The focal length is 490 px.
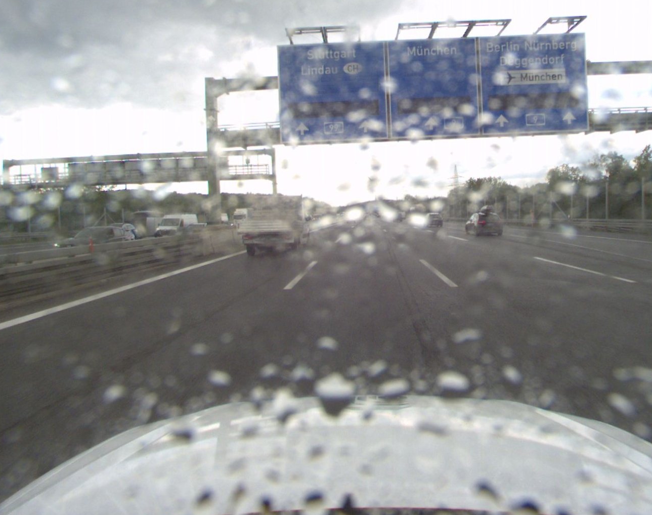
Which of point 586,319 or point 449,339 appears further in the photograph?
point 586,319

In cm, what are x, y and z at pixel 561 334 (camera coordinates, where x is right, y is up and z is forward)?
(296, -94, 606)

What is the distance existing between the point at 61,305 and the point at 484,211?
27306 mm

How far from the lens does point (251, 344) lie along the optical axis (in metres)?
6.06

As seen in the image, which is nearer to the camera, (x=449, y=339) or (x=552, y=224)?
(x=449, y=339)

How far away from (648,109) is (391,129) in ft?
47.7

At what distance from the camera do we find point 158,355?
224 inches

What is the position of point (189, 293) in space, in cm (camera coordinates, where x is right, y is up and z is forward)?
(-272, -68, 1031)

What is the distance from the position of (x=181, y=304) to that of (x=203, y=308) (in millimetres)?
855

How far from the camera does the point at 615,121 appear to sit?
26.6m

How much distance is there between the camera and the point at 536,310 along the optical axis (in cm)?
742

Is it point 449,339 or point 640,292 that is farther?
point 640,292

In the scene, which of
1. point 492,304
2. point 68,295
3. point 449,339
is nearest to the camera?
point 449,339

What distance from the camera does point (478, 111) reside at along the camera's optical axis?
84.8 ft

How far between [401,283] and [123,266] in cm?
732

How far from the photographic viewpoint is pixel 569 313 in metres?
7.21

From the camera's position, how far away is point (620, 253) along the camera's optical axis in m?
16.4

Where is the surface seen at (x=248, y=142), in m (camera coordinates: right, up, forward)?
(-4.31, 6.40, 27.46)

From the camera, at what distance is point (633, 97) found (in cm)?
2442

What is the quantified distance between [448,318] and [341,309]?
5.80 ft

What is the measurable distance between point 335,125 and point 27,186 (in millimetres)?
37633

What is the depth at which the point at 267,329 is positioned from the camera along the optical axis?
22.4 feet

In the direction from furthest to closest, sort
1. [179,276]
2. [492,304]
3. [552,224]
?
[552,224], [179,276], [492,304]
